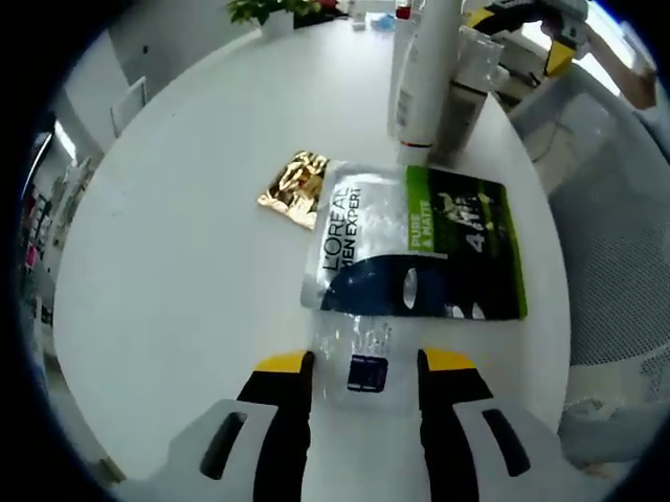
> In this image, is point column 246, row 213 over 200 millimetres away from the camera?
No.
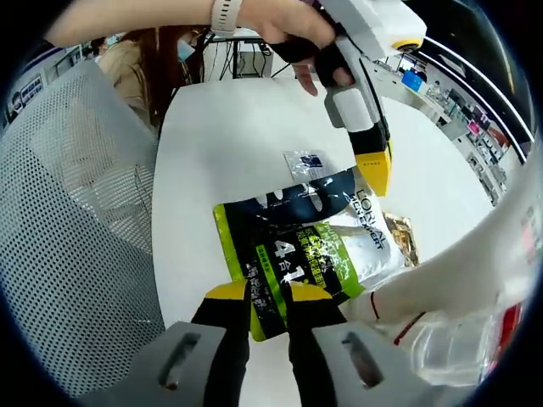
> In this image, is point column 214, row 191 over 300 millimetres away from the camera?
No.
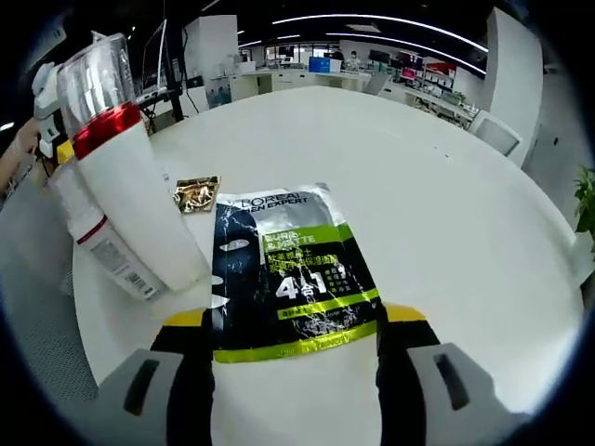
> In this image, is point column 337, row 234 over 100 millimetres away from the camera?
Yes.
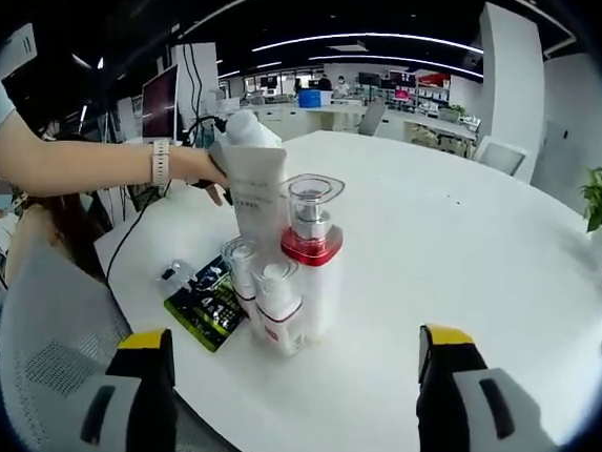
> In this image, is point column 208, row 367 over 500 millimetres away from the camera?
No.
